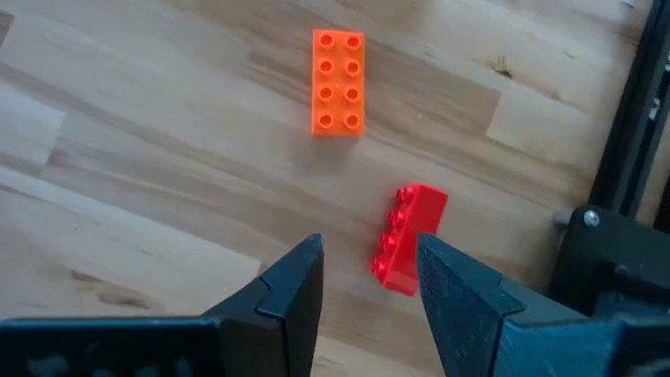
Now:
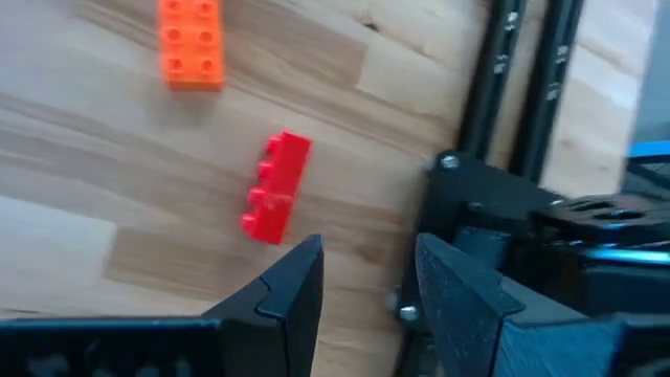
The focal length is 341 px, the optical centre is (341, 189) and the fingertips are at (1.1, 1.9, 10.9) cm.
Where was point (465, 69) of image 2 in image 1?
[607, 115]
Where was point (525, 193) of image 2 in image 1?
out of view
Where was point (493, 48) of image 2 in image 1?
[647, 91]
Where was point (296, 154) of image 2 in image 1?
[429, 205]
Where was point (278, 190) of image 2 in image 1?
[414, 241]
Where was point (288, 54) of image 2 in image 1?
[421, 104]
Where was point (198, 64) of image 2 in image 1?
[344, 119]
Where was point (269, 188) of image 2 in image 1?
[402, 237]
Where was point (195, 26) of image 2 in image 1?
[343, 84]
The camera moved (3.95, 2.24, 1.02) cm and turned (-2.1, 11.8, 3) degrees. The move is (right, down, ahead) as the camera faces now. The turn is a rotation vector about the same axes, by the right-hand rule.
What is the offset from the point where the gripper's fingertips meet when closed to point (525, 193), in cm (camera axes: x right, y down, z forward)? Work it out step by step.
In image 1: out of view, so can't triangulate
Estimated depth: about 25.7 cm
Right of the camera = (x - centre x) * depth / focal length = (525 - 341) * 25.7 / 341 = 13.9 cm
Down from the camera = (y - centre y) * depth / focal length = (193 - 189) * 25.7 / 341 = 0.3 cm
Offset = (right, down, depth) - fingertips = (13.9, 0.3, 25.7) - (1.1, 1.9, 10.9) = (12.8, -1.6, 14.8) cm
Between the fingers? no
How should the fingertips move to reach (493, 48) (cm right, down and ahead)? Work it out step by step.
In image 1: (647, 91)
Lens distortion: small
With the camera's turn undone = (647, 91) rotated by (2.1, -11.8, -3) degrees = (536, 80)
Shift in x = 536 - 493 = 43 px
Pixels from centre = 536 - 341 = 195 px
Depth = (focal length * move right - pixels from centre * move ahead) / shift = (341 * 3.95 - 195 * 1.02) / 43 = (1346.95 - 198.9) / 43 = 1148.05 / 43 = 26.7 cm
Right of the camera: about 12.0 cm
Down from the camera: about -11.2 cm
Offset = (right, down, depth) - fingertips = (12.0, -11.2, 26.7) - (1.1, 1.9, 10.9) = (10.9, -13.1, 15.8) cm
Between the fingers? no
